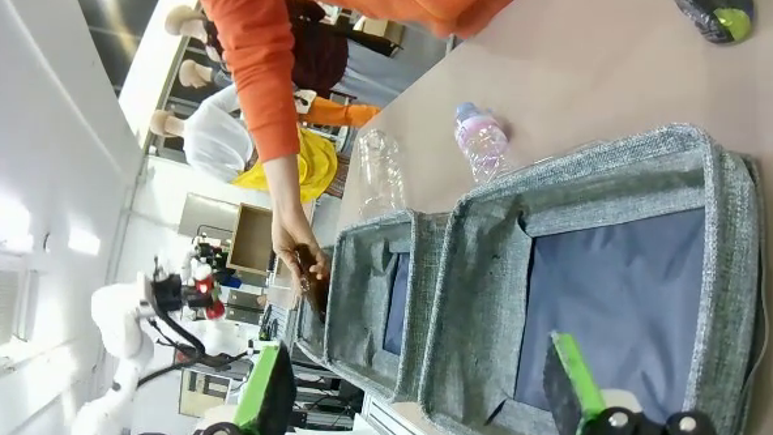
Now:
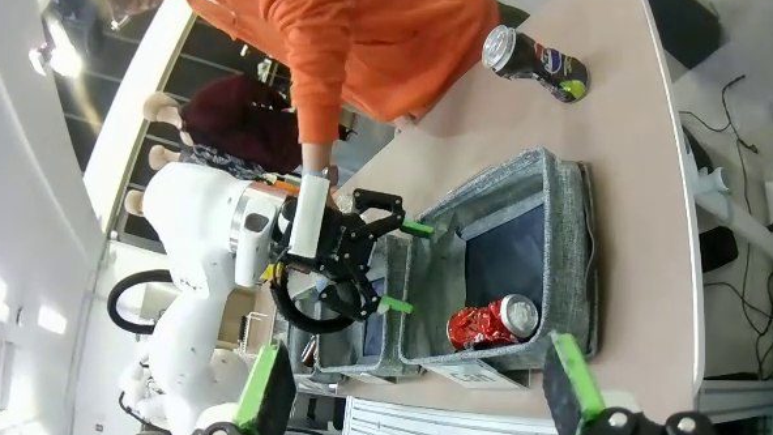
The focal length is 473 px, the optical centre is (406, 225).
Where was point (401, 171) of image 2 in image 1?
[446, 108]
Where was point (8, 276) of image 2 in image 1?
[33, 204]
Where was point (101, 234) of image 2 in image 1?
[138, 150]
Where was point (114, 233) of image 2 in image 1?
[152, 148]
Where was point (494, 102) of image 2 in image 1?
[585, 26]
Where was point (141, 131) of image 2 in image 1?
[182, 43]
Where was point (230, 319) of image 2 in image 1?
[259, 245]
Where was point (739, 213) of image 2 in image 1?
out of view
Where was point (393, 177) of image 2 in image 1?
[436, 120]
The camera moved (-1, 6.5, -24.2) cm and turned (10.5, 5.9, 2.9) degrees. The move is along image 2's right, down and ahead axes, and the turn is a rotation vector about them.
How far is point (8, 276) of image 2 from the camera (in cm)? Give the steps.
Same point in image 1: (33, 204)
Lens distortion: too large to triangulate
Estimated depth ≈ 249.1 cm
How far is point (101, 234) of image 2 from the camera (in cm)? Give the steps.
Same point in image 1: (138, 150)
Lens distortion: too large to triangulate
Estimated depth ≈ 518.3 cm
